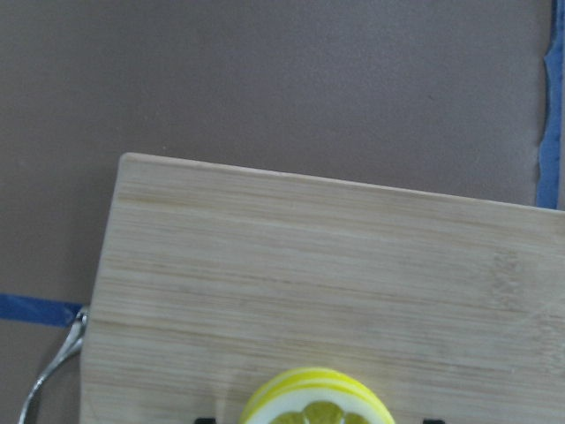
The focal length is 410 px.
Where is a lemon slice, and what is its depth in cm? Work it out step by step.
Location: (303, 395)
Edge pixels: (252, 395), (375, 395)
Apparent size = 375 - 252 = 123 px
Physical size ~ 4.4 cm
Depth = focal length * physical size / apparent size = 410 * 4.4 / 123 = 14.7 cm
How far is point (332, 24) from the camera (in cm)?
19.2
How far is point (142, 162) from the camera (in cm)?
16.4
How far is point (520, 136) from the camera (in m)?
0.188
